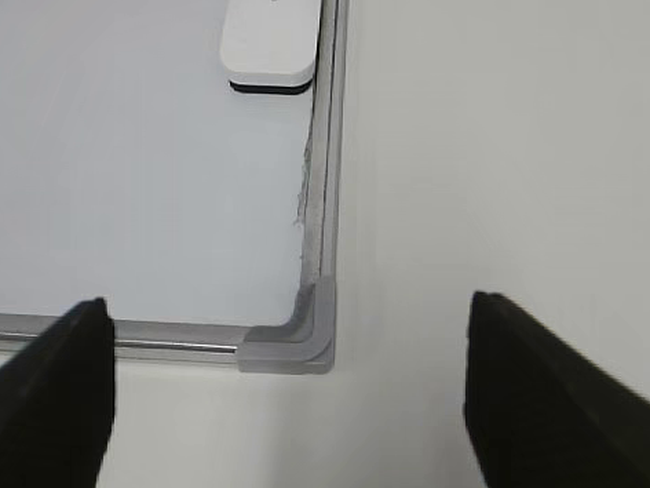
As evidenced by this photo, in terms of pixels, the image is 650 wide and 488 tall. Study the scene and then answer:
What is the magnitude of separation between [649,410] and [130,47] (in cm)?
46.5

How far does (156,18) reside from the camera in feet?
1.631

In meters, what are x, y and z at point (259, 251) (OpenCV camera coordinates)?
(-0.038, 0.004, 0.388)

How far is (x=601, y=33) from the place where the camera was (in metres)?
0.487

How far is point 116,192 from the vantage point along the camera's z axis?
1.360 ft

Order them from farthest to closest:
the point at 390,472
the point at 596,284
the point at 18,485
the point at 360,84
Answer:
the point at 360,84, the point at 596,284, the point at 390,472, the point at 18,485

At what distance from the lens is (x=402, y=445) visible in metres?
0.341

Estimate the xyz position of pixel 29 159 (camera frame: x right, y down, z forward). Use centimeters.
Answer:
(-19.1, -5.5, 42.9)

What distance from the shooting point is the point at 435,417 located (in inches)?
13.69

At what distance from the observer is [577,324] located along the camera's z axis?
0.373m

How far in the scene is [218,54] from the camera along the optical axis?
1.563 feet

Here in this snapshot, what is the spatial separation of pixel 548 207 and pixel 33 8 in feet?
1.321

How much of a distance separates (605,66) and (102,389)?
45.0cm

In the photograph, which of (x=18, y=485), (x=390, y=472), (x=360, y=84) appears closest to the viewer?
(x=18, y=485)

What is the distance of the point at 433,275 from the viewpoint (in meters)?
0.389

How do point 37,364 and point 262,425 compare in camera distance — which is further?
point 262,425

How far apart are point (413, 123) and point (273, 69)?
0.327ft

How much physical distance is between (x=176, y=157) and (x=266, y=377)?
156mm

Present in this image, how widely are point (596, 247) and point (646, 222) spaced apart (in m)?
0.036

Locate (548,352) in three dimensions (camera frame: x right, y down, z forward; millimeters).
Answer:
(31, 15, 99)

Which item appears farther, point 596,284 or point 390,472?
point 596,284

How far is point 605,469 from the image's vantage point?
76mm

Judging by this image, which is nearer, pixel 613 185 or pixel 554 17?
pixel 613 185
